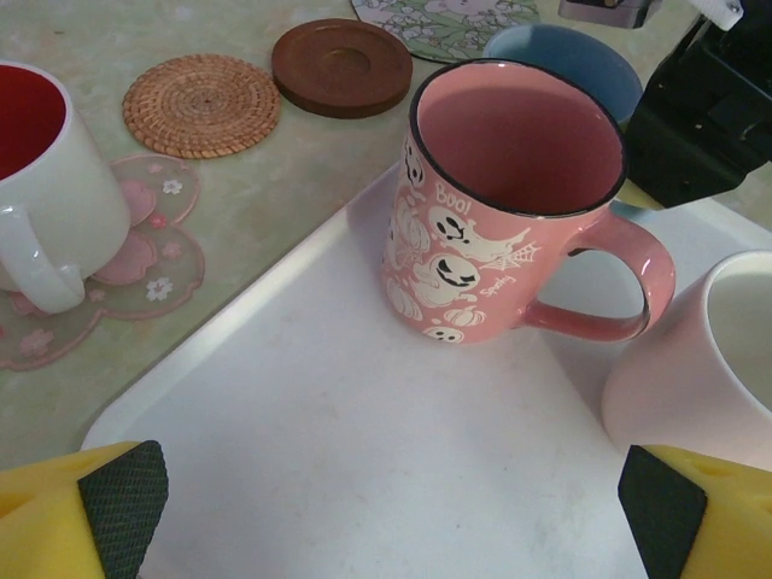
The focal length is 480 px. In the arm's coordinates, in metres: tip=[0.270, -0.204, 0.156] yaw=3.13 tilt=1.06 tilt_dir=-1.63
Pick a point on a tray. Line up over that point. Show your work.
Tray: at (341, 445)
Where the gripper would land: (362, 514)
Offset right in the image ≈ -0.011 m
Offset up in the image ≈ 0.030 m
Image right, in the arm's axes = (cos(yaw), sin(yaw)) = (cos(3.13), sin(3.13)) = (-1.000, 0.012)
Image up, in the arm's axes = (-sin(yaw), cos(yaw)) = (-0.012, -1.000)
Move = offset right × image right + offset up × image up = -0.011 × (-1.000, 0.012) + 0.030 × (-0.012, -1.000) = (0.011, -0.030) m
Goal = tip + move = (0.270, -0.204) + (0.011, -0.030) = (0.281, -0.234) m
Length of the move = √(0.011² + (-0.030)²) = 0.032 m
Already lined up (within 0.02 m)? 0.032 ≥ 0.02, so no
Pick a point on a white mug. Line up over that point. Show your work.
White mug: at (63, 204)
Where the gripper would land: (362, 514)
Offset right in the image ≈ -0.144 m
Offset up in the image ≈ 0.115 m
Image right, in the arm's axes = (cos(yaw), sin(yaw)) = (cos(3.13), sin(3.13)) = (-1.000, 0.012)
Image up, in the arm's axes = (-sin(yaw), cos(yaw)) = (-0.012, -1.000)
Move = offset right × image right + offset up × image up = -0.144 × (-1.000, 0.012) + 0.115 × (-0.012, -1.000) = (0.143, -0.117) m
Goal = tip + move = (0.270, -0.204) + (0.143, -0.117) = (0.413, -0.321) m
Length of the move = √(0.143² + (-0.117)²) = 0.185 m
Already lined up (within 0.02 m)? 0.185 ≥ 0.02, so no
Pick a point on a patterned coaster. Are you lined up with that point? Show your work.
Patterned coaster: at (153, 274)
Where the gripper would land: (362, 514)
Offset right in the image ≈ -0.124 m
Offset up in the image ≈ 0.119 m
Image right, in the arm's axes = (cos(yaw), sin(yaw)) = (cos(3.13), sin(3.13)) = (-1.000, 0.012)
Image up, in the arm's axes = (-sin(yaw), cos(yaw)) = (-0.012, -1.000)
Move = offset right × image right + offset up × image up = -0.124 × (-1.000, 0.012) + 0.119 × (-0.012, -1.000) = (0.123, -0.120) m
Goal = tip + move = (0.270, -0.204) + (0.123, -0.120) = (0.393, -0.324) m
Length of the move = √(0.123² + (-0.120)²) = 0.172 m
Lined up (within 0.02 m)? 0.172 ≥ 0.02, so no
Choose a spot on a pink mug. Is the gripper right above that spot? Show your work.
Pink mug: at (513, 168)
Where the gripper would land: (362, 514)
Offset right in the image ≈ 0.065 m
Offset up in the image ≈ 0.153 m
Image right, in the arm's axes = (cos(yaw), sin(yaw)) = (cos(3.13), sin(3.13)) = (-1.000, 0.012)
Image up, in the arm's axes = (-sin(yaw), cos(yaw)) = (-0.012, -1.000)
Move = offset right × image right + offset up × image up = 0.065 × (-1.000, 0.012) + 0.153 × (-0.012, -1.000) = (-0.067, -0.152) m
Goal = tip + move = (0.270, -0.204) + (-0.067, -0.152) = (0.203, -0.356) m
Length of the move = √((-0.067)² + (-0.152)²) = 0.166 m
Lined up (within 0.02 m)? 0.166 ≥ 0.02, so no
